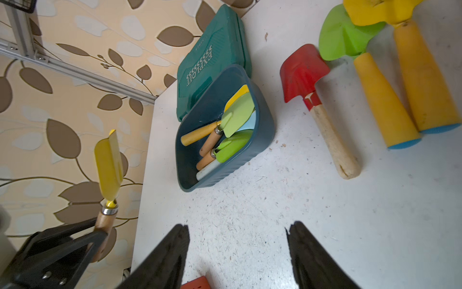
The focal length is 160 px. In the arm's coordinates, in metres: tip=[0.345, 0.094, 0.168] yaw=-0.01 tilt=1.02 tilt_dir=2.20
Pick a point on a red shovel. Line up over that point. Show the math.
Red shovel: at (304, 68)
Going straight down, the gripper lands at: (323, 212)
Offset right in the picture: about 0.008 m, after correcting for the viewing angle (in raw pixels, the point is left of the landing spot)
Offset up in the picture: about 0.180 m
Picture right, in the arm's axes = (cos(yaw), sin(yaw)) = (cos(-0.01), sin(-0.01)) = (1.000, -0.010)
Picture up, in the arm's axes = (-sin(yaw), cos(yaw)) = (0.010, 1.000)
Move = offset right * picture right + offset up * picture up = 0.008 * (1.000, -0.010) + 0.180 * (0.010, 1.000) = (0.010, 0.180) m
Target = tip + move = (0.345, 0.094) + (0.010, 0.180) = (0.355, 0.274) m
Length of the move = sqrt(0.010^2 + 0.180^2) = 0.180 m
Already lined up (within 0.02 m)? 0.180 >= 0.02, so no
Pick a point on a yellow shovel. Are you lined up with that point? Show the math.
Yellow shovel: at (106, 148)
Going straight down, the gripper lands at: (323, 212)
Offset right in the picture: about -0.224 m
Offset up in the picture: about 0.078 m
Picture right, in the arm's axes = (cos(yaw), sin(yaw)) = (cos(-0.01), sin(-0.01)) = (1.000, -0.010)
Picture up, in the arm's axes = (-sin(yaw), cos(yaw)) = (0.010, 1.000)
Move = offset right * picture right + offset up * picture up = -0.224 * (1.000, -0.010) + 0.078 * (0.010, 1.000) = (-0.223, 0.080) m
Target = tip + move = (0.345, 0.094) + (-0.223, 0.080) = (0.122, 0.174) m
Length of the move = sqrt((-0.223)^2 + 0.080^2) = 0.237 m
Lined up (within 0.02 m)? 0.237 >= 0.02, so no
